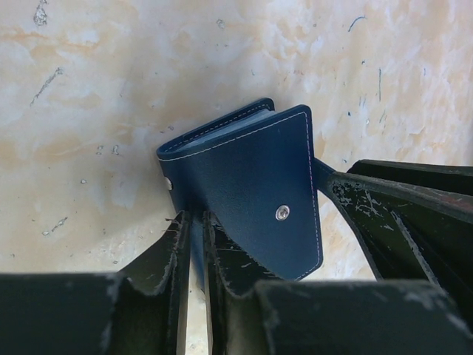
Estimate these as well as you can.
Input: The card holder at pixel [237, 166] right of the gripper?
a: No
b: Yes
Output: b
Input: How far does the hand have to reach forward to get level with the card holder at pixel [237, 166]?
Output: 18 millimetres.
